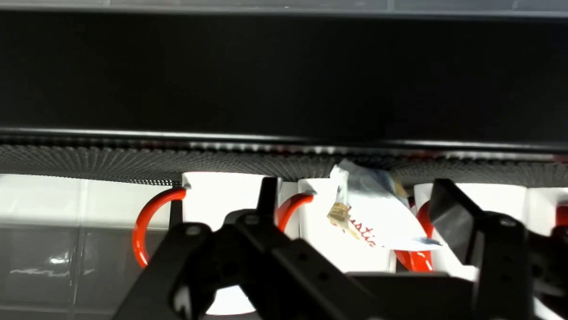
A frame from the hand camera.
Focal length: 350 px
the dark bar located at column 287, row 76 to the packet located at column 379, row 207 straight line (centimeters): 7.6
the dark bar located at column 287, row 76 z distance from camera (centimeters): 12.7
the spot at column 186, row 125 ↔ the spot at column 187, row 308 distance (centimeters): 6.4
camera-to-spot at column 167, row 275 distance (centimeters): 9.2
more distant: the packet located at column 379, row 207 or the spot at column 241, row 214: packet located at column 379, row 207
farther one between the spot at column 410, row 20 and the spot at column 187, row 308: spot at column 410, row 20
